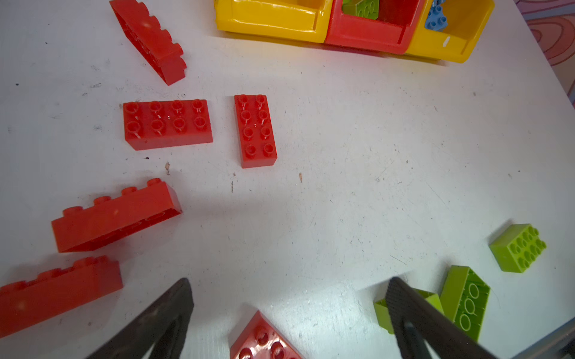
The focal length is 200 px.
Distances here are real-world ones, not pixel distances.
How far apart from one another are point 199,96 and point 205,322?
188 millimetres

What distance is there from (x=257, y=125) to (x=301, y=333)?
17.6cm

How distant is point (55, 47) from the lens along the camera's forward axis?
0.177m

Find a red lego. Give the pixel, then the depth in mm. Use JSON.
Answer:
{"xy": [264, 339], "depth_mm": 145}

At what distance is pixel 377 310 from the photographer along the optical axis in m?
0.191

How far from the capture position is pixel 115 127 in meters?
0.173

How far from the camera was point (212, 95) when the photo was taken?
0.207 m

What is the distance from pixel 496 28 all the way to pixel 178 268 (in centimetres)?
70.7

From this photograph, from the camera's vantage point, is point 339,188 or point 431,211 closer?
point 339,188

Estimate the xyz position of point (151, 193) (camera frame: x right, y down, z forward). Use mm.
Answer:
(-96, 11, 140)

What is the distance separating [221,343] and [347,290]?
11.4cm

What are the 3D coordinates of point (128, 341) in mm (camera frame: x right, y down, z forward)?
(-50, 48, 62)

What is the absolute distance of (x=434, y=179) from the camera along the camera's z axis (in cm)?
26.1

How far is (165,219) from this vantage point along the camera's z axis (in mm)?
163

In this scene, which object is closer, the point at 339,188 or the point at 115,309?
the point at 115,309

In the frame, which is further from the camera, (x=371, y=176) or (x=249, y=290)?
(x=371, y=176)

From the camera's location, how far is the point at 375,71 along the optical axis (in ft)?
0.938

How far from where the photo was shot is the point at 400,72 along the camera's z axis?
0.986 feet
